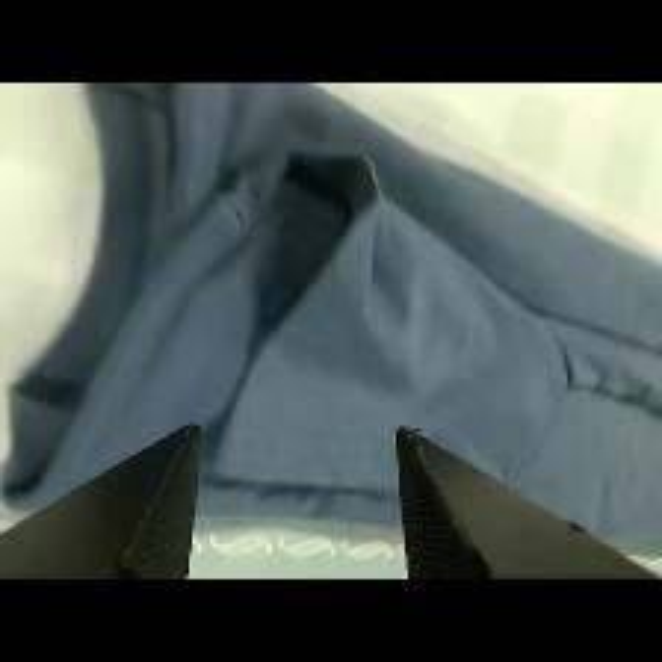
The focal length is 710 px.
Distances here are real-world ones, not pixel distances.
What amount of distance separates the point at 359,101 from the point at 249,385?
0.456 feet

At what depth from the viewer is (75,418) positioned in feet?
0.910

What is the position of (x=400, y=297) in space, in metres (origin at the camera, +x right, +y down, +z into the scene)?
(0.045, -0.023, 0.351)

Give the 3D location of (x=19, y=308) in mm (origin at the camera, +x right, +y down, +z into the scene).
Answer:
(-107, -12, 262)

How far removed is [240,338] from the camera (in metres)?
0.310

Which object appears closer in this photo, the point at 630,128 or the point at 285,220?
the point at 285,220

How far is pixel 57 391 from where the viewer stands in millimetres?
273

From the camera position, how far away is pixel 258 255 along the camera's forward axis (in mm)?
309

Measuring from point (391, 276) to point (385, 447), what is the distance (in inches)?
3.38

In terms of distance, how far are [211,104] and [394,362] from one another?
5.89 inches

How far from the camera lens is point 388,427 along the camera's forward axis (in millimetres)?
356

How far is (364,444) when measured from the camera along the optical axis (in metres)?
0.349

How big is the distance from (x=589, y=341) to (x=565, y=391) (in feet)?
0.113

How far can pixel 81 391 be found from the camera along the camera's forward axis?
278 mm

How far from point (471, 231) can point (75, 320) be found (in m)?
0.206

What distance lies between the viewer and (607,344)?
435mm

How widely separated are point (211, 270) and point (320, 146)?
76mm

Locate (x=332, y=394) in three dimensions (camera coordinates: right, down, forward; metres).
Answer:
(0.011, 0.025, 0.337)

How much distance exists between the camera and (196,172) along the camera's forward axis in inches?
11.32

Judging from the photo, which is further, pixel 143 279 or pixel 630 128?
pixel 630 128
